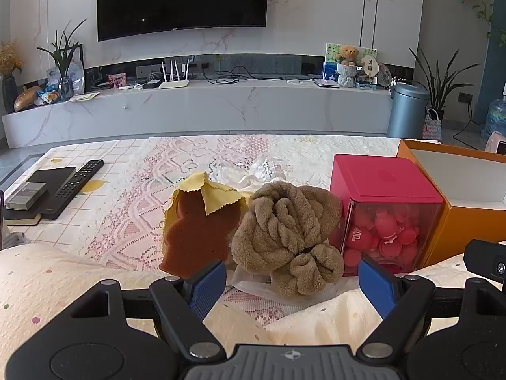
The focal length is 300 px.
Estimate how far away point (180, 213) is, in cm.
31.5
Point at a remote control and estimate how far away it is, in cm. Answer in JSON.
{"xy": [55, 205], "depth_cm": 41.7}
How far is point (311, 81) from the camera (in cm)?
194.5
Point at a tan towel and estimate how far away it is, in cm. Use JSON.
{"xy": [283, 232], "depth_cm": 29.2}
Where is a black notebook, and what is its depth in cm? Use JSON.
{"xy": [57, 177], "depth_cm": 50.3}
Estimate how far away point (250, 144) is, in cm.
69.7
